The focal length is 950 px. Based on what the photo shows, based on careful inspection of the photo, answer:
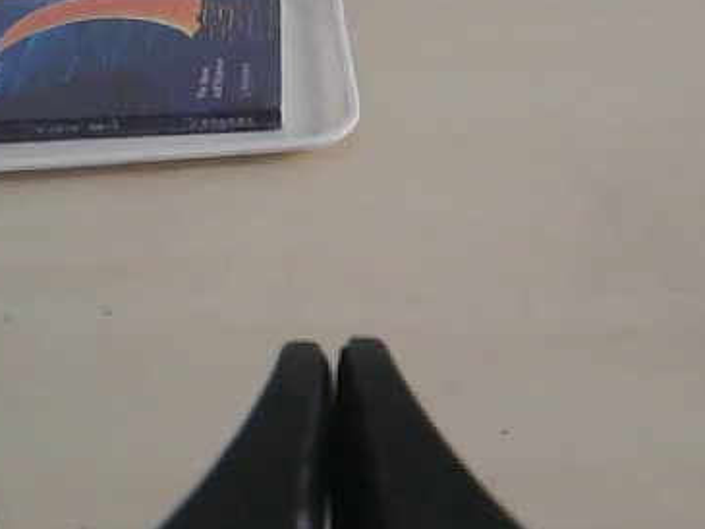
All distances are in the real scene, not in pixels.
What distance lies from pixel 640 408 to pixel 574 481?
41 mm

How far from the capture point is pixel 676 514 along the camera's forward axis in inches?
12.40

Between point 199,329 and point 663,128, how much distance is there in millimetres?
255

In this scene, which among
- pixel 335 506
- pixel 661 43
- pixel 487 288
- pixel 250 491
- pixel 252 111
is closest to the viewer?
pixel 250 491

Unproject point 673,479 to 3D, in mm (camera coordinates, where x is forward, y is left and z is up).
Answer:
(324, -104, -69)

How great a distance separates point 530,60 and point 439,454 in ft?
1.529

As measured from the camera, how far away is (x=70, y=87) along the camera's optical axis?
0.491m

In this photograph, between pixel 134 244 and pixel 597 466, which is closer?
pixel 597 466

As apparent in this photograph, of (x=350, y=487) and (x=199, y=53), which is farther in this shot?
(x=199, y=53)

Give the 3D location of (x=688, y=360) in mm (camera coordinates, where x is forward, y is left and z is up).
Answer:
(362, -124, -35)

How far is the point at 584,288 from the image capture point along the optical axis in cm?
39.2

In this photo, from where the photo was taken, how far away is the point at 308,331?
0.378m

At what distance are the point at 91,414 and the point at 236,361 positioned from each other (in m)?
0.055

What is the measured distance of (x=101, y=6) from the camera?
0.562 m

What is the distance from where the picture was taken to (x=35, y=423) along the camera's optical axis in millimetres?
347

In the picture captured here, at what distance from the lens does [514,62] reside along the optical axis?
0.531 meters

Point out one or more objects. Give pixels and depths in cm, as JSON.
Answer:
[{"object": "tray", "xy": [325, 72], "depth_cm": 51.8}]

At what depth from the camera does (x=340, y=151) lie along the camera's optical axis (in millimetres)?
468
